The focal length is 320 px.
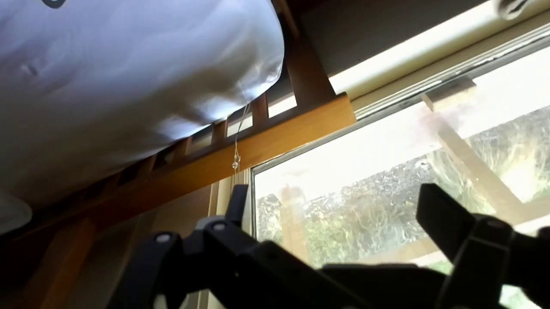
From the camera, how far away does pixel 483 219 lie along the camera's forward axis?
120 mm

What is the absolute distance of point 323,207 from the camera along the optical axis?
0.69 metres

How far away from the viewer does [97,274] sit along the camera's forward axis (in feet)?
2.24

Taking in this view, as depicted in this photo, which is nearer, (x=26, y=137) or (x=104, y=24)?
(x=104, y=24)

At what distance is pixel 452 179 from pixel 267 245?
601 millimetres

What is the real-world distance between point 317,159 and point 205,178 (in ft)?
0.92

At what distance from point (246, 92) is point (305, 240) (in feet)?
1.09

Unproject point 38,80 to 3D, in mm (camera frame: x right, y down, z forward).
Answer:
(-448, -142, 593)

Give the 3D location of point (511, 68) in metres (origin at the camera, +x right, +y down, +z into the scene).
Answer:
(0.514, -0.193, 0.690)

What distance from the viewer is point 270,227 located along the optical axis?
719 mm

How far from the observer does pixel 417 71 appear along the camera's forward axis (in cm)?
71.5

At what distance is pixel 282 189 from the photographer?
2.555 ft

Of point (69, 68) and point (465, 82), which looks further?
point (465, 82)

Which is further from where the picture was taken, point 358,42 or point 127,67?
point 358,42

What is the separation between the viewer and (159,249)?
4.01 inches

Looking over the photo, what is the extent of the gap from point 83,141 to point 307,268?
2.477ft

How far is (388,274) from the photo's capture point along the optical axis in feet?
0.31
